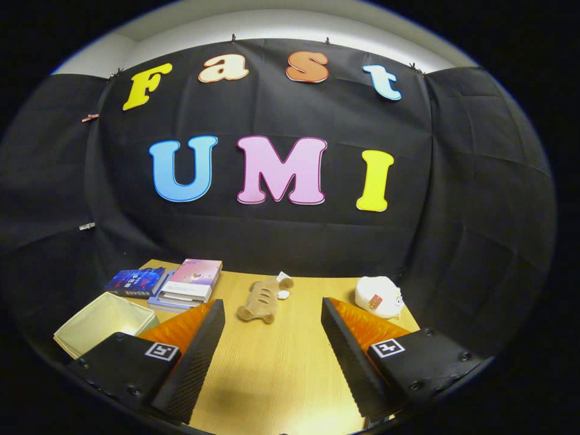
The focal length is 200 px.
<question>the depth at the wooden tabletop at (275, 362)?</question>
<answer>Roughly 35.6 cm.</answer>
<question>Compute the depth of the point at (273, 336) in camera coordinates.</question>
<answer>Roughly 45.1 cm.</answer>
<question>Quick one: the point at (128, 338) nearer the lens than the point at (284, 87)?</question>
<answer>Yes.</answer>
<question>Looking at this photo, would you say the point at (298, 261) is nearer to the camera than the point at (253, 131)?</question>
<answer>No.</answer>
